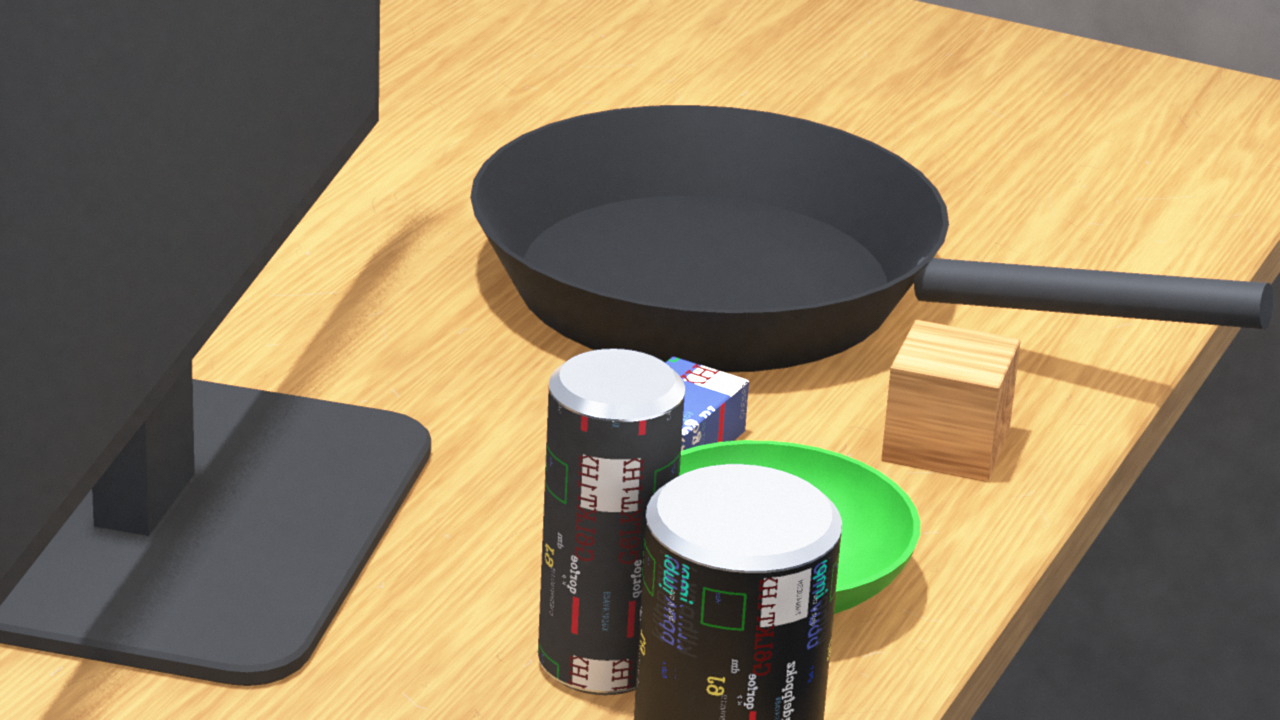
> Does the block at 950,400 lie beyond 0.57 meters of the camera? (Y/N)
Y
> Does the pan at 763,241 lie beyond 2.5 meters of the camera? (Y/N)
N
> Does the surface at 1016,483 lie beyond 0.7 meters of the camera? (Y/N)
Y
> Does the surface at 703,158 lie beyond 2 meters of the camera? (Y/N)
N
